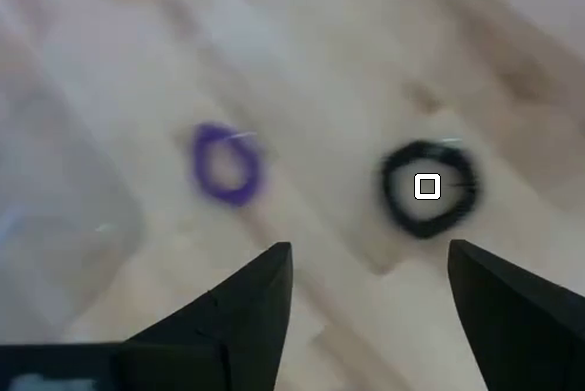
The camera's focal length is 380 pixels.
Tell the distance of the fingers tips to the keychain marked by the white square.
I estimate 0.100 m.

